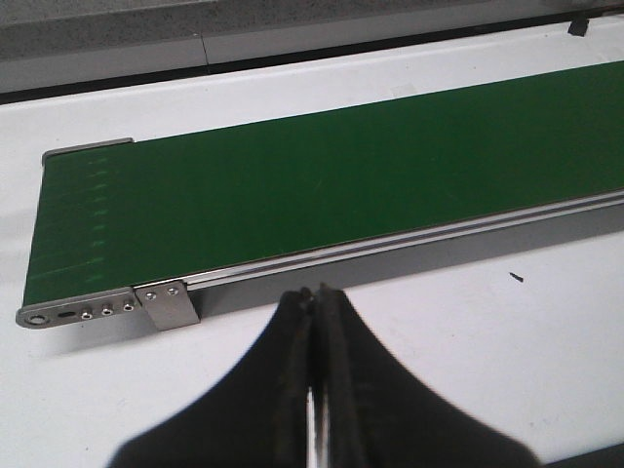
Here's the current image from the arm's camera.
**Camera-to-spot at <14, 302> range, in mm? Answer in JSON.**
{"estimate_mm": 416}

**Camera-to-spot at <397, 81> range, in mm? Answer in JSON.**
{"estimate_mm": 597}

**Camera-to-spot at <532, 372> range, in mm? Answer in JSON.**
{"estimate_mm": 377}

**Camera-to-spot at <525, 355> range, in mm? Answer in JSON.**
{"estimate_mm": 385}

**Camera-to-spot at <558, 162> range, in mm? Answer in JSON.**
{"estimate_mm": 414}

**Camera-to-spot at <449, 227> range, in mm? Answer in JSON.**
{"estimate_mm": 376}

